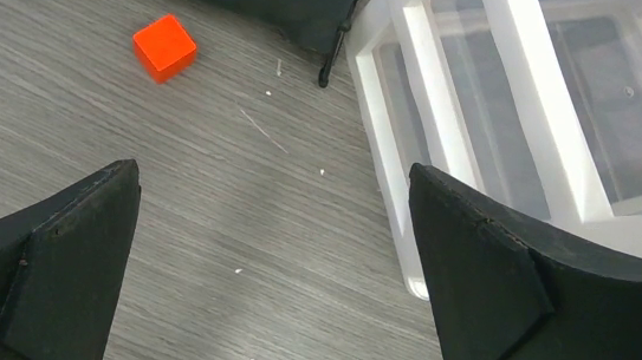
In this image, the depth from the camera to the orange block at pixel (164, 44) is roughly 27 centimetres.
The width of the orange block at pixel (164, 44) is 3 centimetres.
